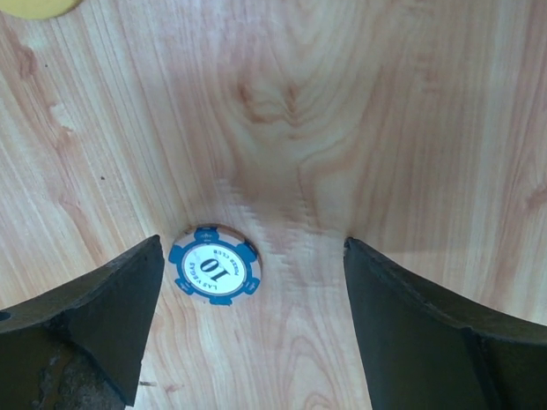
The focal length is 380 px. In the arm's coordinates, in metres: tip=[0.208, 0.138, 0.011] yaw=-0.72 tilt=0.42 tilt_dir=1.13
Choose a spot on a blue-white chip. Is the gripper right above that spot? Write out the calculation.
Blue-white chip: at (215, 264)
Where the gripper would land: (255, 239)
Gap right in the image ≈ -0.016 m
Gap up in the image ≈ -0.012 m
Image right, in the arm's axes = (cos(yaw), sin(yaw)) = (cos(-0.72), sin(-0.72)) = (0.752, -0.659)
Image up, in the arm's axes = (-sin(yaw), cos(yaw)) = (0.659, 0.752)
Move = gap right * image right + gap up * image up = -0.016 * (0.752, -0.659) + (-0.012) * (0.659, 0.752) = (-0.020, 0.002) m
New position = tip + move = (0.208, 0.138) + (-0.020, 0.002) = (0.188, 0.140) m
Length of the move = sqrt((-0.020)^2 + 0.002^2) = 0.02010 m
Lined up (within 0.02 m)? 0.02010 >= 0.02, so no
